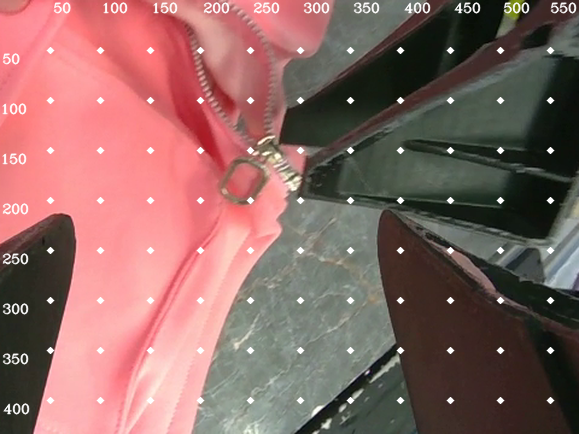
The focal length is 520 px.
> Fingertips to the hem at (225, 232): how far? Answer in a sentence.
The hem at (225, 232) lies roughly 10cm from the fingertips.
